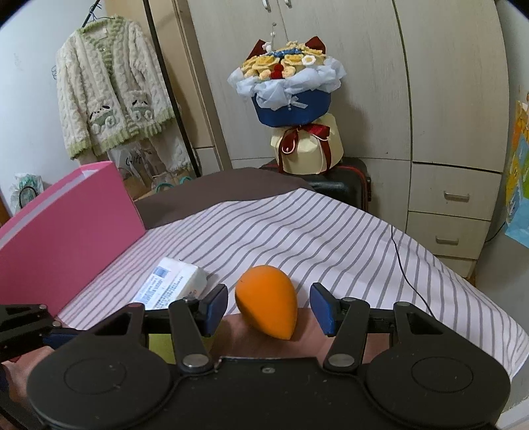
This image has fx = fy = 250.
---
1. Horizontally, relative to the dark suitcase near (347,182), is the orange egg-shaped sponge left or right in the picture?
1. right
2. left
2
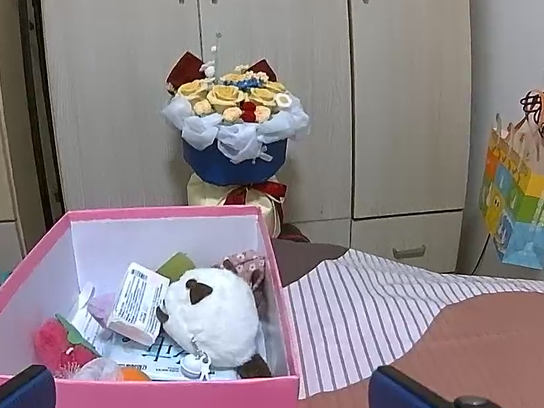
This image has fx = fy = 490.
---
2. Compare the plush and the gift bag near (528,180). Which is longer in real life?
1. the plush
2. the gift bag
2
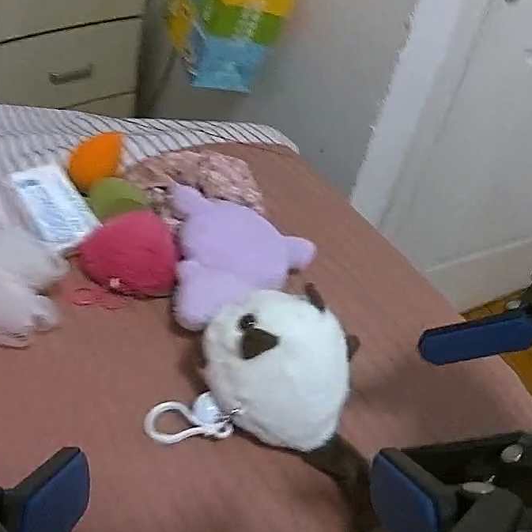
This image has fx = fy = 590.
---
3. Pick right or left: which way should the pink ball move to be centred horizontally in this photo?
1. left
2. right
2
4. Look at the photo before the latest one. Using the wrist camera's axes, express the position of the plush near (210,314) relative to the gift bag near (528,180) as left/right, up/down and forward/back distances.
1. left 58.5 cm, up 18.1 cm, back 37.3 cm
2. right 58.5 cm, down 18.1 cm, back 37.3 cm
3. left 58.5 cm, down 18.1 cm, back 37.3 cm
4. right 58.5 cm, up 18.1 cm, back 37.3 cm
3
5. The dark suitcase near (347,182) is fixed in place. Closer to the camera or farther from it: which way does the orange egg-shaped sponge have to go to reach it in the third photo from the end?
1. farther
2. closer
1
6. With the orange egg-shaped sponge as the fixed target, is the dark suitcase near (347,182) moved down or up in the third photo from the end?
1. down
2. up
1
